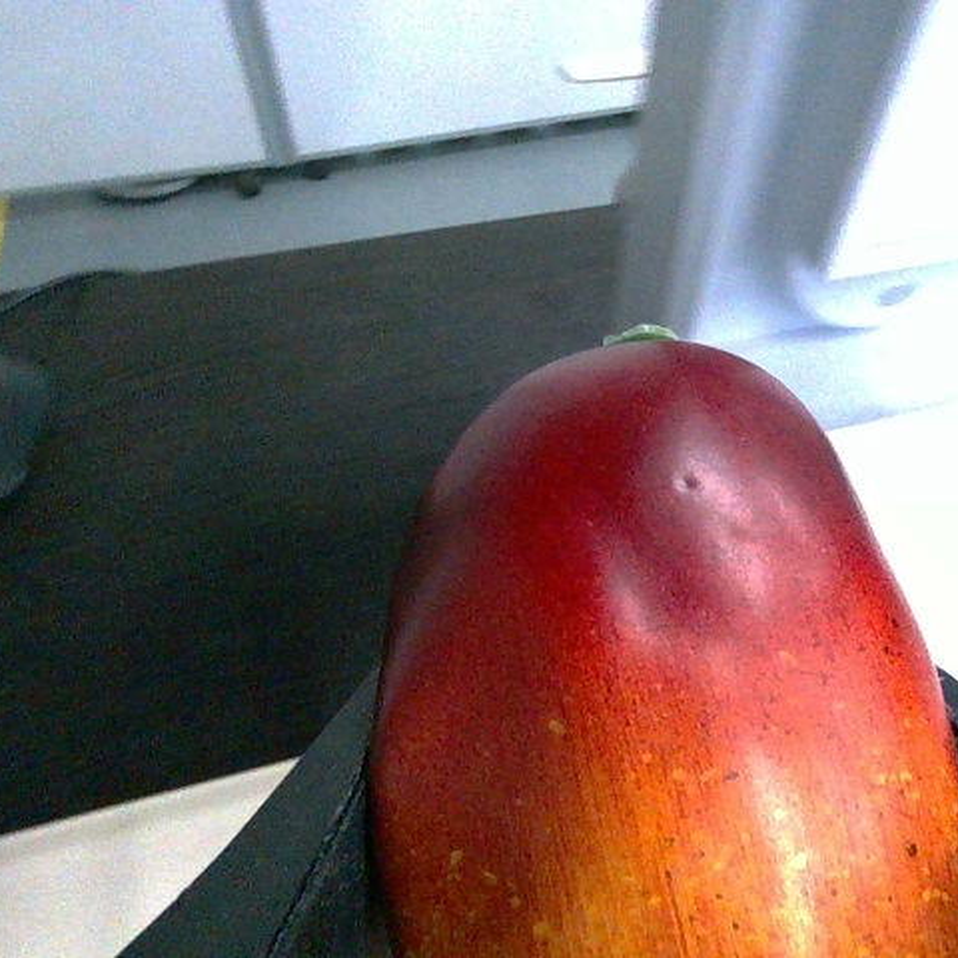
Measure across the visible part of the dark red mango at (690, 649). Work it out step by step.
Actual size ≈ 5.2 cm
Edges: (388, 649), (927, 649)
Size in pixels = 927 - 388 = 539 px
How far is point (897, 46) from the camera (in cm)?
22.7
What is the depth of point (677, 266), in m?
0.315
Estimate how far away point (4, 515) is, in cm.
40.0
